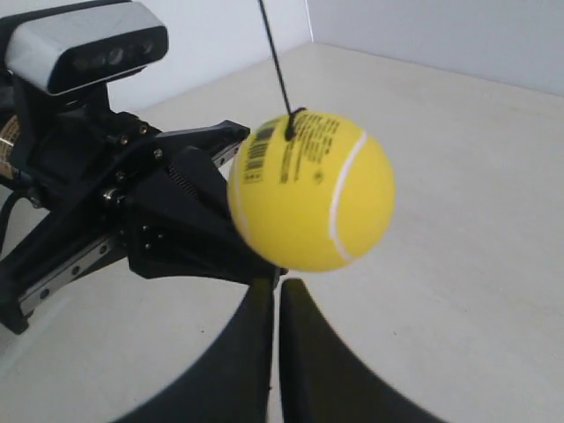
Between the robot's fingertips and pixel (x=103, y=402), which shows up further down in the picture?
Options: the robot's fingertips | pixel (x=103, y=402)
pixel (x=103, y=402)

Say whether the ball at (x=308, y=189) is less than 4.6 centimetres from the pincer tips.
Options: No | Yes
Yes

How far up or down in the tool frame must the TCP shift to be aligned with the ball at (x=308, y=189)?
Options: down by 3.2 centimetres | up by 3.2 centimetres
up by 3.2 centimetres

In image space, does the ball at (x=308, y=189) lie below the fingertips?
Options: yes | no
no

